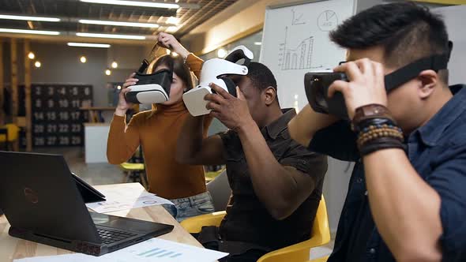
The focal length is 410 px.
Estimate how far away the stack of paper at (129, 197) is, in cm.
159.7
